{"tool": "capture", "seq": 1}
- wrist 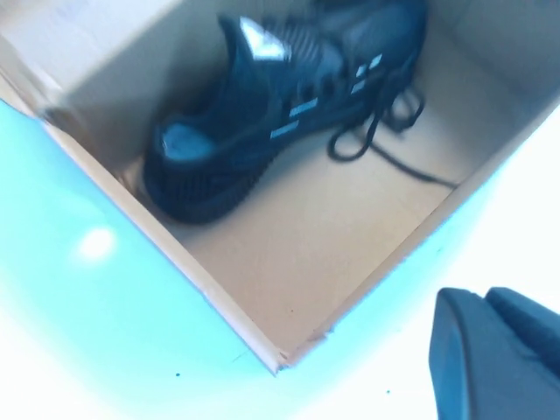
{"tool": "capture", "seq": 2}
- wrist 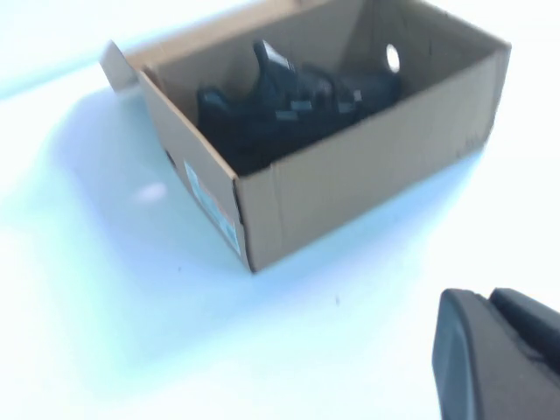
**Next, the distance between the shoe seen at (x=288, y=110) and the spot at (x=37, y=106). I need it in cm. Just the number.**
40.4

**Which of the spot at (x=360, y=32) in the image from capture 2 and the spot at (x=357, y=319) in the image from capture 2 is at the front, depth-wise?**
spot at (x=357, y=319) in the image from capture 2

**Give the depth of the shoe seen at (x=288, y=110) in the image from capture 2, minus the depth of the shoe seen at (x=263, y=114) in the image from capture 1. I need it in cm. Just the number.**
20.6

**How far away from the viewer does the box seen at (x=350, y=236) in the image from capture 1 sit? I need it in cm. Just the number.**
43.3

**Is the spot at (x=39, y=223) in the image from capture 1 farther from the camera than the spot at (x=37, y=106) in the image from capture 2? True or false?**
False

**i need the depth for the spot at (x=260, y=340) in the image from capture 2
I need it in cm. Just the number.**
46.8

